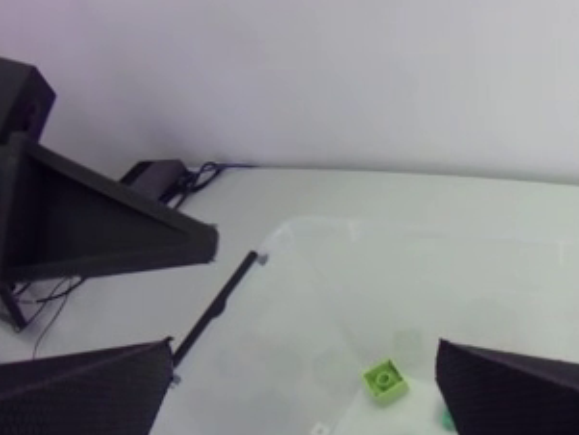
1. Let me know how far beyond point (12,154) point (308,14) sits along the viewing direction. Report lengths in centimetres.
40.7 cm
2. How much distance separates the camera from point (422,31), in centimetres?
44.9 cm
3. Distance of point (401,79) from the lens, in centimetres?
51.9 cm
4. Depth estimate for point (174,420), please. Report lengths in centimetres.
25.5 cm
5. How far back from the lens is point (397,12), in centimetres?
45.0 cm
6. What's the distance between point (422,31) and point (12,154), in centimetres?
44.9 cm
